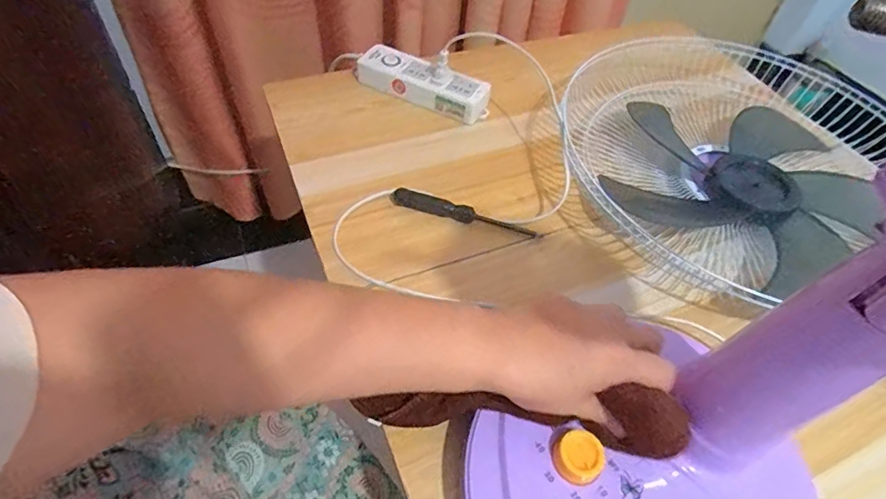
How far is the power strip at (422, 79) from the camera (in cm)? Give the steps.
Edges: (356, 61), (486, 111)
True size across the view ≈ 17.7 cm
Size in the image = √((486 - 356)² + (111 - 61)²) = 139 px
Focal length ≈ 500 px
Depth = focal length · true size / size in the image = 500 · 17.7 / 139 = 63.7 cm
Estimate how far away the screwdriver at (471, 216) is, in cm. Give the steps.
Edges: (390, 194), (542, 235)
True size across the view ≈ 16.5 cm
Size in the image = √((542 - 390)² + (235 - 194)²) = 157 px
Depth = focal length · true size / size in the image = 500 · 16.5 / 157 = 52.5 cm
